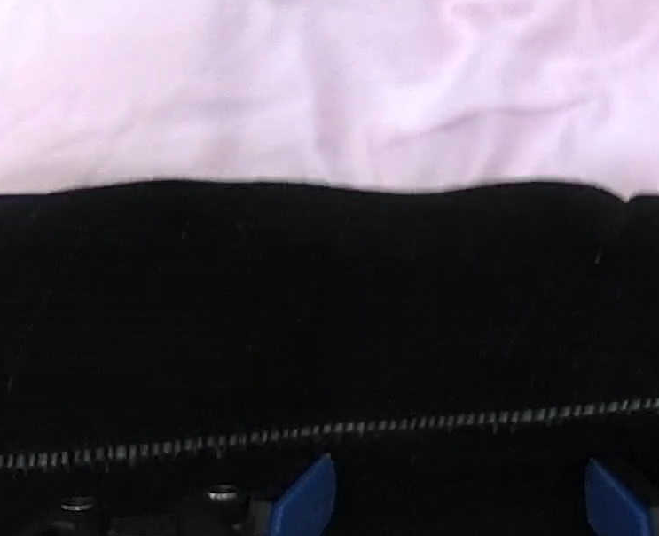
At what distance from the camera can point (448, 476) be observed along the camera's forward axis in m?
0.131

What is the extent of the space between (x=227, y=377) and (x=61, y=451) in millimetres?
42

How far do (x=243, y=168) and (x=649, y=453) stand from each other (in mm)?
122

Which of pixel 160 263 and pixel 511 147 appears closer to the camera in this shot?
pixel 160 263

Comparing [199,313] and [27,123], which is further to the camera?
[27,123]

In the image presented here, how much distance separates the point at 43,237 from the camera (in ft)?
0.460

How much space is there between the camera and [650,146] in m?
0.165

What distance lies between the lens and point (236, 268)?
0.449 feet

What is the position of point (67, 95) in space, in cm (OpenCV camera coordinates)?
(-7.8, -5.0, 17.9)

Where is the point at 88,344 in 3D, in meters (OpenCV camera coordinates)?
(-0.053, 0.016, 0.137)

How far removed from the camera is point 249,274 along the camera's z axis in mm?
137

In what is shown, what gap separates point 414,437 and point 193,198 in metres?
0.069

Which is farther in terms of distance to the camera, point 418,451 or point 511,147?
point 511,147

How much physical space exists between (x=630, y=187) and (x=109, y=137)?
142 millimetres

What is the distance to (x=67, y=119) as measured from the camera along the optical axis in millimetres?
176

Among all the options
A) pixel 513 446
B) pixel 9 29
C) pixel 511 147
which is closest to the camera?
pixel 513 446

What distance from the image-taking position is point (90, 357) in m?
0.136

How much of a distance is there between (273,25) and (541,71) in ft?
0.265

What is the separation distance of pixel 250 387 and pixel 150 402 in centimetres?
2.2

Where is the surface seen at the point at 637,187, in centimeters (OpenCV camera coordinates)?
(8.1, -2.2, 16.1)

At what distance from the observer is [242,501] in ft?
0.325

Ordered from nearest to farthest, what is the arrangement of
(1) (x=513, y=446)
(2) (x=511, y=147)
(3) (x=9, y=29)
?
(1) (x=513, y=446), (2) (x=511, y=147), (3) (x=9, y=29)

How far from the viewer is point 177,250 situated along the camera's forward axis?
13.8 cm
